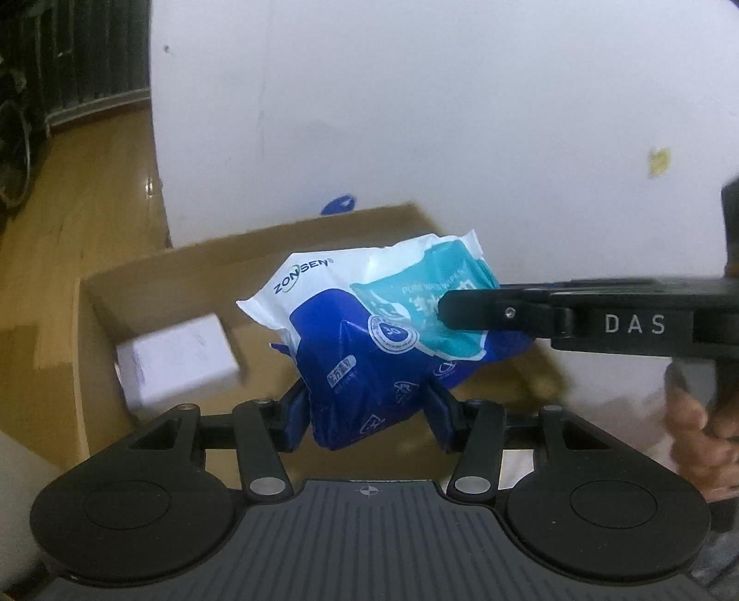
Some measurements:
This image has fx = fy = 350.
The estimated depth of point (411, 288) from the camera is 0.151 meters.
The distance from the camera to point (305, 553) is 0.045 meters.
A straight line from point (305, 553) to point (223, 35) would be 0.726 meters long.
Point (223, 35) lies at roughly 0.434 meters from the camera.
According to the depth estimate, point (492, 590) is 0.037 meters from the camera.
